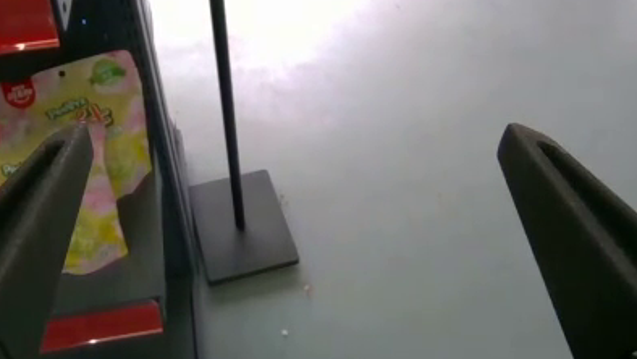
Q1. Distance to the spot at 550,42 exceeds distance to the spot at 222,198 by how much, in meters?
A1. ~0.58 m

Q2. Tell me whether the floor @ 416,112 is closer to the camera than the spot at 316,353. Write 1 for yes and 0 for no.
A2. 0

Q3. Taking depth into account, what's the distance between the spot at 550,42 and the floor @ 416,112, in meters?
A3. ~0.62 m

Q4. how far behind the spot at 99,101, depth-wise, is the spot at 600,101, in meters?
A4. ~1.12 m

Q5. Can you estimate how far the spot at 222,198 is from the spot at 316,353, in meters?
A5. ~0.43 m

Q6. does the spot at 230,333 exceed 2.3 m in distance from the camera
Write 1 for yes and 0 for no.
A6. 0

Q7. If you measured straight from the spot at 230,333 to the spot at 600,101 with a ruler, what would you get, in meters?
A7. ~1.34 m

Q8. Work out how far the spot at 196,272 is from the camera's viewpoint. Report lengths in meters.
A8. ~1.15 m

